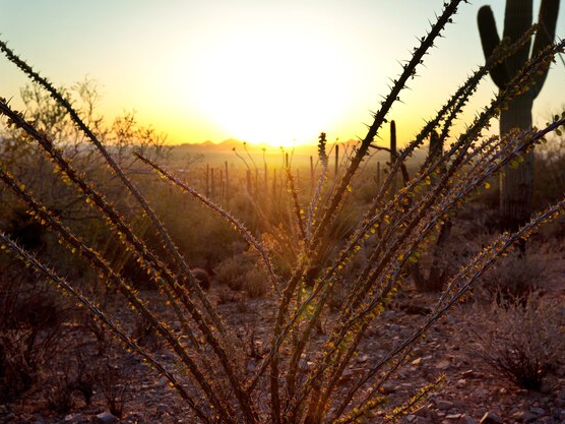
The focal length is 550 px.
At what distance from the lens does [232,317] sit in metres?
6.93

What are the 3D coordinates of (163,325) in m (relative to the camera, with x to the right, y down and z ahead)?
(-0.43, 0.41, 2.01)

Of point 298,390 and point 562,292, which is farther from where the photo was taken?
point 562,292

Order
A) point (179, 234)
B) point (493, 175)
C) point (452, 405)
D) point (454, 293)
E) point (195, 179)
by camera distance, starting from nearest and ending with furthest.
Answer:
point (493, 175) < point (454, 293) < point (452, 405) < point (179, 234) < point (195, 179)

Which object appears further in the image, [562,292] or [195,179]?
[195,179]

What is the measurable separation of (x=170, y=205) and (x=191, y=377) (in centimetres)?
1104

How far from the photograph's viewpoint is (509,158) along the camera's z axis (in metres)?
1.69

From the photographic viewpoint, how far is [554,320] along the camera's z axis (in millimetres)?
4514

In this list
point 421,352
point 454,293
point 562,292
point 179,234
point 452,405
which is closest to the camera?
point 454,293

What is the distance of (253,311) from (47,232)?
3.65 metres

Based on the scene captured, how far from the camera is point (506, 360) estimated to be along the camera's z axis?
13.7ft

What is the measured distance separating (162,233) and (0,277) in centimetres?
447

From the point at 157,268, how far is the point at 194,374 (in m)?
0.41

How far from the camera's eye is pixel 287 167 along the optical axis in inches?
107

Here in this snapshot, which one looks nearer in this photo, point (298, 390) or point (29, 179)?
point (298, 390)

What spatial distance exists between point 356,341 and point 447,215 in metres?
0.67

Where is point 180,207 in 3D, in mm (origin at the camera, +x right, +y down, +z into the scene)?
(-2593, -103, 14129)

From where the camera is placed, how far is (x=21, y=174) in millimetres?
7709

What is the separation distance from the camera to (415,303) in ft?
22.5

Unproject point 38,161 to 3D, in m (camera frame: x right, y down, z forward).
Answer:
(-3.72, -0.77, 8.52)

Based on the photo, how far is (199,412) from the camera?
2.15 m

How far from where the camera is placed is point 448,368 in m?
4.71

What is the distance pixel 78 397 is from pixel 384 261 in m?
3.50
